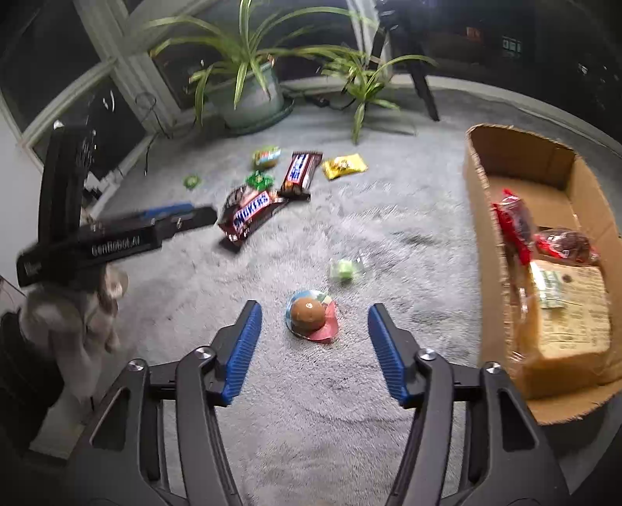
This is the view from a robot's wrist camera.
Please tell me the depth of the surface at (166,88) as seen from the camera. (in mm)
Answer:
570
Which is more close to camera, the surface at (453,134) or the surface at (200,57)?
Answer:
surface at (453,134)
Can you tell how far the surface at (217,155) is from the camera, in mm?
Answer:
398
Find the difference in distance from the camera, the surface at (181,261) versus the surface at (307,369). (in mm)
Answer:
103
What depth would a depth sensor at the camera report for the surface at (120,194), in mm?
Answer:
492
